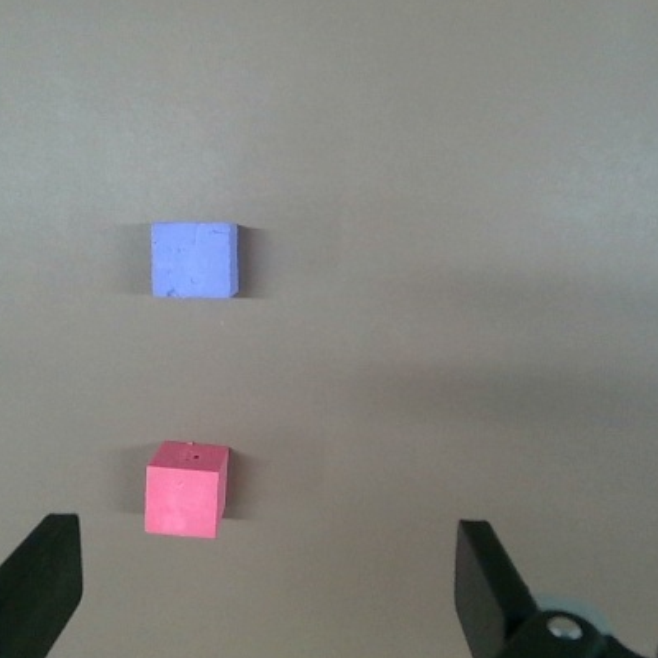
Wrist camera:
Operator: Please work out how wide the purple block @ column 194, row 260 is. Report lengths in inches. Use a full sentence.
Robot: The purple block @ column 194, row 260 has a width of 2.7 inches.
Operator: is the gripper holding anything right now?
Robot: no, its jaws are open and there's nothing between them that it's gripping.
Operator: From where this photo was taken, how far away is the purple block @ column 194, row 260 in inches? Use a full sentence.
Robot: The camera depth at the purple block @ column 194, row 260 is 19.7 inches.
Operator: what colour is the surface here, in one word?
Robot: grey
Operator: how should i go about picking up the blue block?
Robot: open the jaws wide enough to straddle it, then close gently on two opposite sides.
